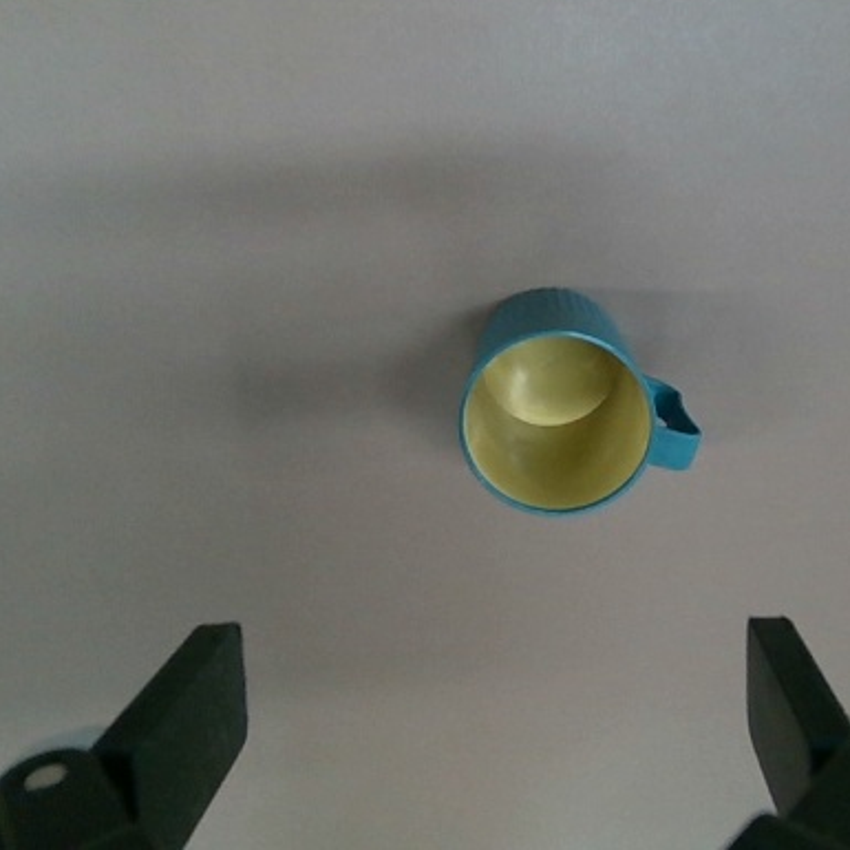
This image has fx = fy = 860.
The cup near column 564, row 420 would vanish from the frame earliest under a pan in which direction, right or left?
[A] right [B] left
=> B
In photo terms, if a rope tied to the handle near column 676, row 436 is pulled rightwards, does the handle near column 676, row 436 move toward the centre or away from the centre?
[A] away from the centre [B] toward the centre
=> A
Would the handle near column 676, row 436 be cut away before the middle if you cropped the photo bit by bit from its right side?
[A] yes [B] no
=> A
